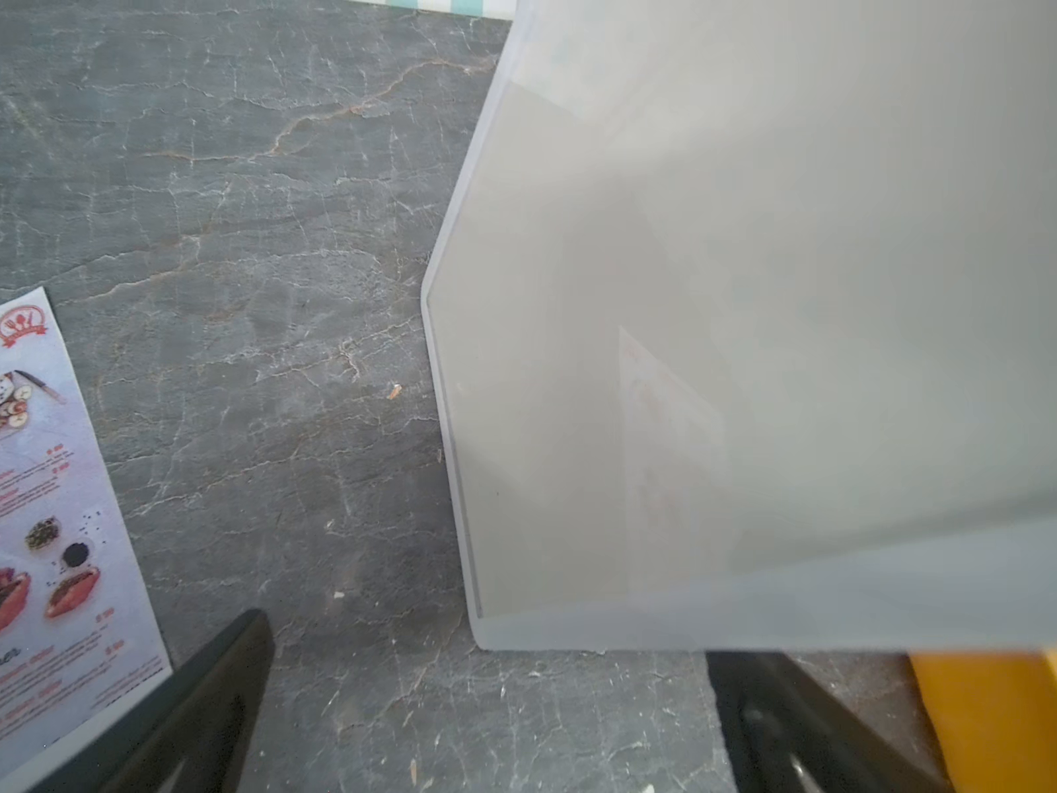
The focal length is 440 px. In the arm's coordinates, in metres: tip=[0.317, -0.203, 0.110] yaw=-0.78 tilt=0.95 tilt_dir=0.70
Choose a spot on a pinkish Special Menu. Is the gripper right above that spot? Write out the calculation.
Pinkish Special Menu: pixel (0, 623)
Where the gripper would land: (453, 633)
Error right in the image ≈ -0.177 m
Error up in the image ≈ 0.004 m
Image right, in the arm's axes = (cos(yaw), sin(yaw)) = (cos(-0.78), sin(-0.78)) = (0.711, -0.703)
Image up, in the arm's axes = (-sin(yaw), cos(yaw)) = (0.703, 0.711)
Move = error right × image right + error up × image up = -0.177 × (0.711, -0.703) + 0.004 × (0.703, 0.711) = (-0.123, 0.127) m
Goal = tip + move = (0.317, -0.203) + (-0.123, 0.127) = (0.194, -0.076) m
Length of the move = √((-0.123)² + 0.127²) = 0.177 m
Lined up (within 0.02 m)? 0.177 ≥ 0.02, so no
